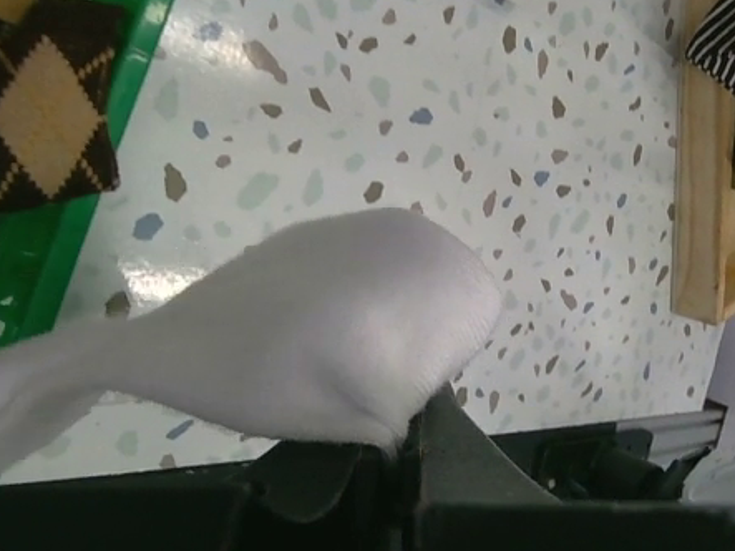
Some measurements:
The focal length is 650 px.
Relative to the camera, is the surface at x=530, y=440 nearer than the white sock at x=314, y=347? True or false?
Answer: False.
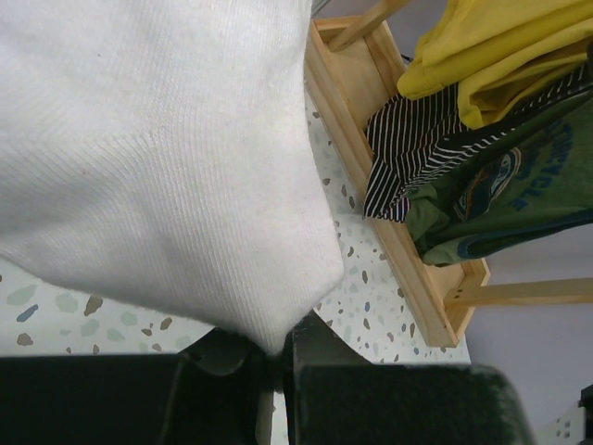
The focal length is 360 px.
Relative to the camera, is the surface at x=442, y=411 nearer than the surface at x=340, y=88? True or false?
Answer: True.
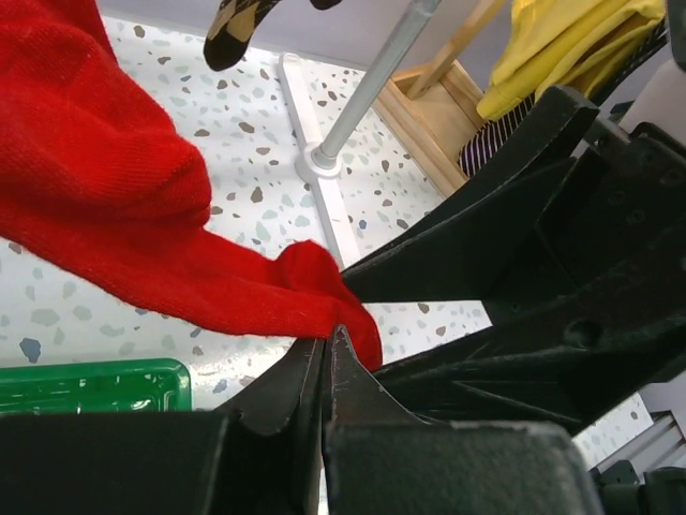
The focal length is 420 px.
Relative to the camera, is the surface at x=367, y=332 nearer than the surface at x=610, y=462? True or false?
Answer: True.
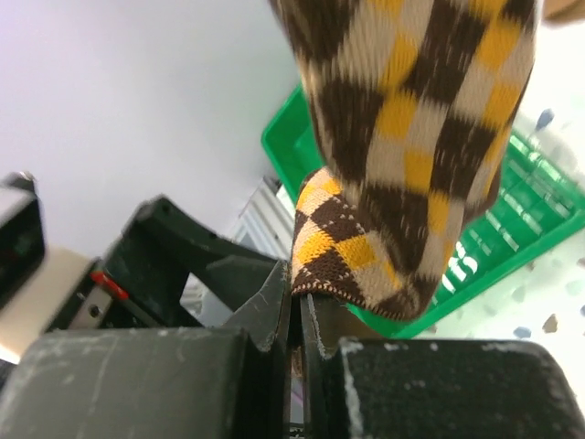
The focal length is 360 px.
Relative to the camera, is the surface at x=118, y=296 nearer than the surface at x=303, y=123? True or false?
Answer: True.
